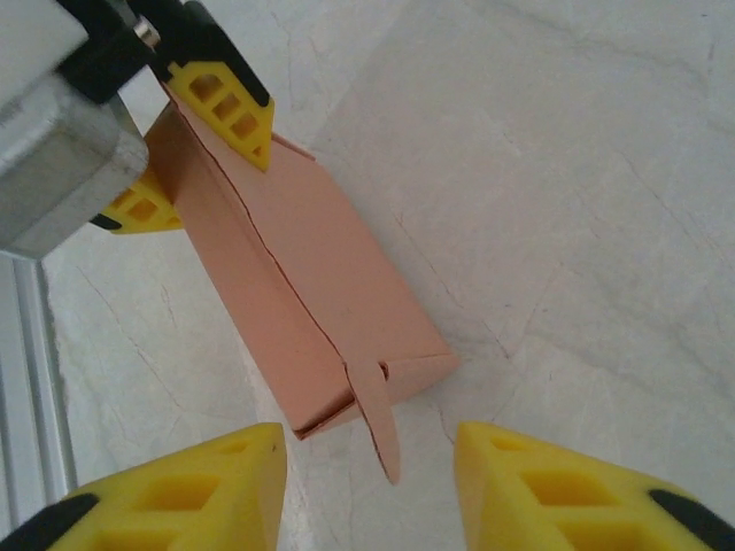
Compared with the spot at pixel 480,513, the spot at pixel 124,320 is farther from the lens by 0.229 m.
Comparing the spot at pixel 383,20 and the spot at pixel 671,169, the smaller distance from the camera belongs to the spot at pixel 671,169.
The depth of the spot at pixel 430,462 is 0.239 m.
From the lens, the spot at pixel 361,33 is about 0.304 m away.
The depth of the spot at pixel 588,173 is 0.249 m.
